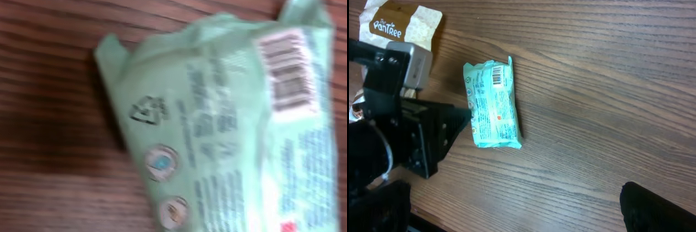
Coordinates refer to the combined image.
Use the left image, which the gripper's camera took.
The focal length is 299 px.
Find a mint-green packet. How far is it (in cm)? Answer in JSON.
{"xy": [248, 151], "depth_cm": 10.1}
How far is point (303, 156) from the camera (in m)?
0.11
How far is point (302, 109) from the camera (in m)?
0.10
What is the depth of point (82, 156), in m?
0.12
